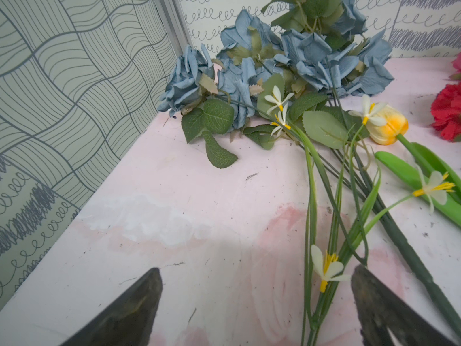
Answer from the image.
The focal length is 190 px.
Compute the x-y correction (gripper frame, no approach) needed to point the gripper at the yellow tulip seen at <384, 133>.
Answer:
12.7 centimetres right and 3.0 centimetres up
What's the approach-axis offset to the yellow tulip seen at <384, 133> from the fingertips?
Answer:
12.4 centimetres
